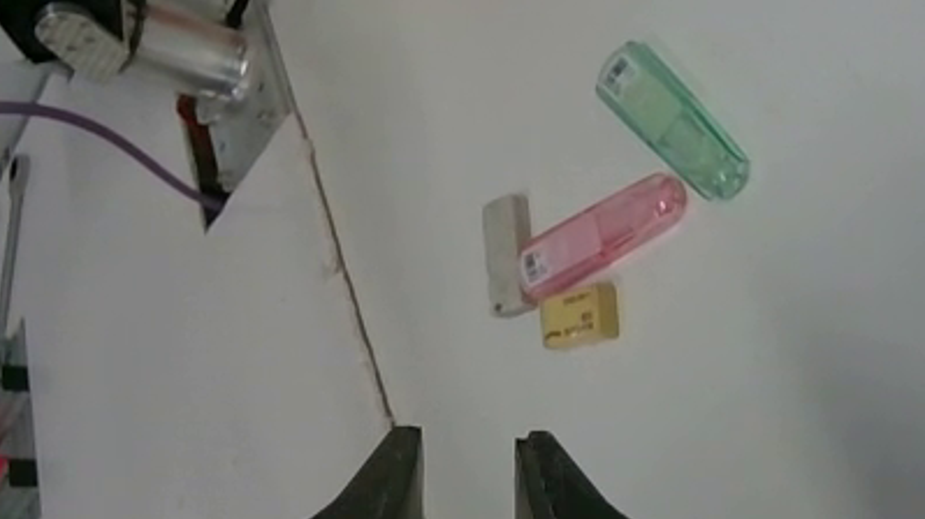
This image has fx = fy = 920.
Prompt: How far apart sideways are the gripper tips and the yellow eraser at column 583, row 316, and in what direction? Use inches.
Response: Just about 2 in right.

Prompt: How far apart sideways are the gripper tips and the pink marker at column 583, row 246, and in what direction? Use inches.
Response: Just about 2 in right.

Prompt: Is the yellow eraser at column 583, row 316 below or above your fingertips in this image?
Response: The yellow eraser at column 583, row 316 appears above the fingertips in the image.

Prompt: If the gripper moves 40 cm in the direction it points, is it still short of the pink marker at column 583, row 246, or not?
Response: no

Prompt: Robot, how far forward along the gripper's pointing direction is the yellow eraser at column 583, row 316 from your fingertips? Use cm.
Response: The yellow eraser at column 583, row 316 is 17 cm ahead.

